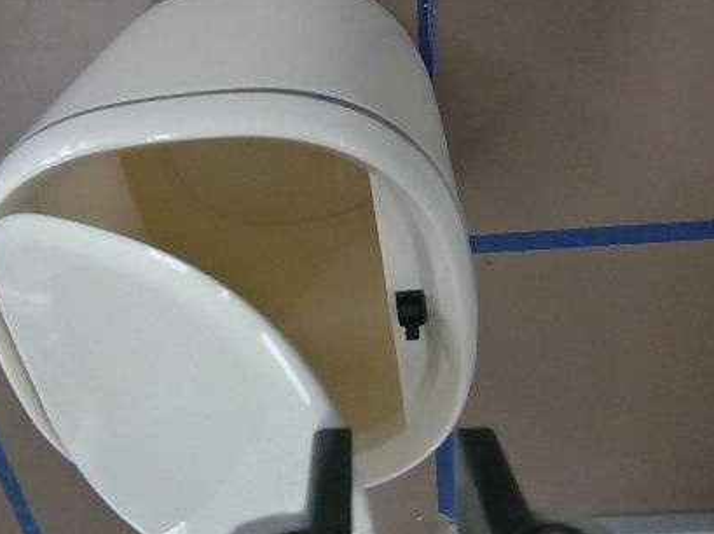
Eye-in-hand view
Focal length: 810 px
Looking down from my wrist, is the lid at (x=184, y=405) off to my left? Yes or no?
=> Yes.
What's the approach distance from the fingertips to the lid at (x=184, y=405)?
=> Roughly 5.6 cm.
